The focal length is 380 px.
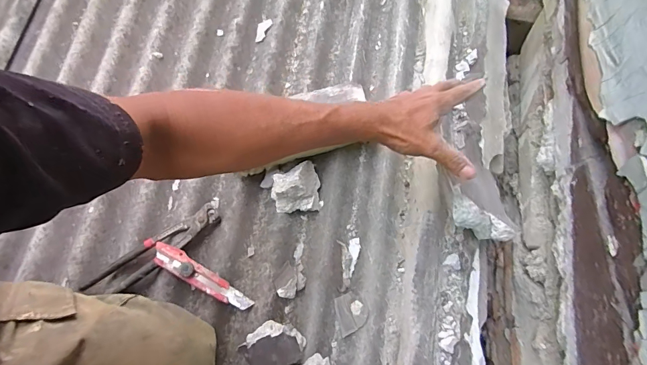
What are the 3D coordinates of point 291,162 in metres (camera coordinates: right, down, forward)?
(-0.052, -0.032, 0.612)

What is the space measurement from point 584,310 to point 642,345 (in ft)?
0.373

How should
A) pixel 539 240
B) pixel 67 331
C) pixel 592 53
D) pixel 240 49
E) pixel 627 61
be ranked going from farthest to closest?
pixel 240 49, pixel 539 240, pixel 592 53, pixel 627 61, pixel 67 331

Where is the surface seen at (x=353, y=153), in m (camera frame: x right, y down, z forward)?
(0.050, -0.048, 0.629)

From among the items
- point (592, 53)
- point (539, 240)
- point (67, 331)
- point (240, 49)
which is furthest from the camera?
point (240, 49)

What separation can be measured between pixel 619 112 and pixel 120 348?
23.57 inches

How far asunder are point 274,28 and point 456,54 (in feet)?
1.092

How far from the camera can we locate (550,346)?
1.778 ft

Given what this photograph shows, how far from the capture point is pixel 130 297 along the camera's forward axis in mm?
493

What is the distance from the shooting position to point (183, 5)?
2.457 feet

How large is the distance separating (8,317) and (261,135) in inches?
11.96

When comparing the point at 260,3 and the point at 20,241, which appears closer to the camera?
the point at 20,241

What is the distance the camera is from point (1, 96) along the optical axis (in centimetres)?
19.3

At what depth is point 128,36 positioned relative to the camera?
0.730 meters

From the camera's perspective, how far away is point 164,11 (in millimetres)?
739

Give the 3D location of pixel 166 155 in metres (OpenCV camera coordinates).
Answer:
(-0.142, -0.024, 0.344)

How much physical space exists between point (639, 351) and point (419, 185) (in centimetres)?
32.5

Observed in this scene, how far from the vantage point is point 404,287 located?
1.815 feet

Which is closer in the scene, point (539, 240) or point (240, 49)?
point (539, 240)

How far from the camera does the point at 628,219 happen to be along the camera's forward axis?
392 mm

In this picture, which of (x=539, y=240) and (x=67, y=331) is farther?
(x=539, y=240)

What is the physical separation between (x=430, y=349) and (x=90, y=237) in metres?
0.540

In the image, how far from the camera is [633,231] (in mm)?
383
